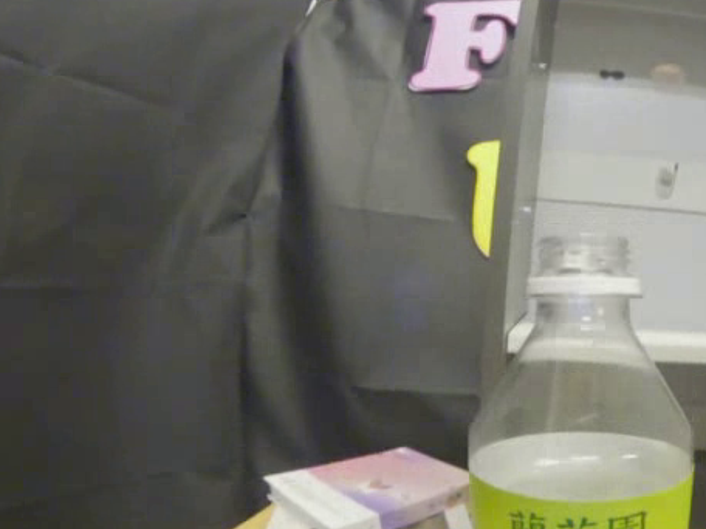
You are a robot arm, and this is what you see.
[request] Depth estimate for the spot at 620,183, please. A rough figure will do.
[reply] 59 cm
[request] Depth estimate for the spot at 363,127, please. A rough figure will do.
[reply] 121 cm
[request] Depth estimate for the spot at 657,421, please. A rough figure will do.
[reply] 9 cm
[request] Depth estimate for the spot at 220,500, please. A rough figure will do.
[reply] 101 cm
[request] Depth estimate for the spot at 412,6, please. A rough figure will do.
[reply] 128 cm
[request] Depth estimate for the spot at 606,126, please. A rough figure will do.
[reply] 61 cm
